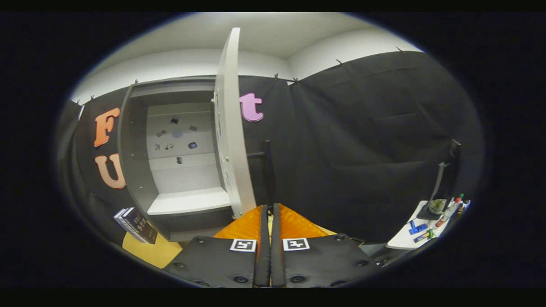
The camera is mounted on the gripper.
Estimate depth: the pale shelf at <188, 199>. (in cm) approx. 56.1 cm
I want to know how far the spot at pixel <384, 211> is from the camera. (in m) approx. 0.746 m
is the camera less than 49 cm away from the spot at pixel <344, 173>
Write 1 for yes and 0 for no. 0
